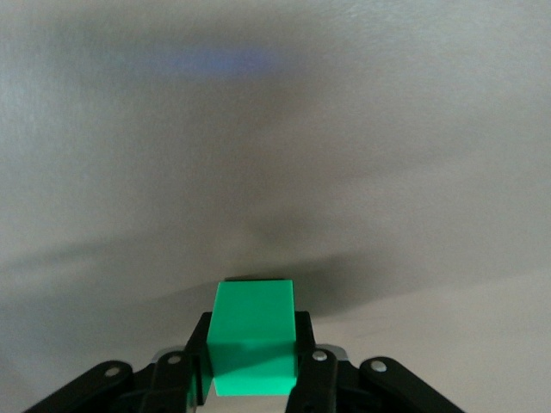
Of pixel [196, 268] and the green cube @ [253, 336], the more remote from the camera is pixel [196, 268].
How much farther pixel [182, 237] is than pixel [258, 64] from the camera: 0.033m.
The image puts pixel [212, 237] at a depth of 0.152m.
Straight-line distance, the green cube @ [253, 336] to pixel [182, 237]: 0.055m.
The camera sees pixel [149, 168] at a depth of 0.136m.
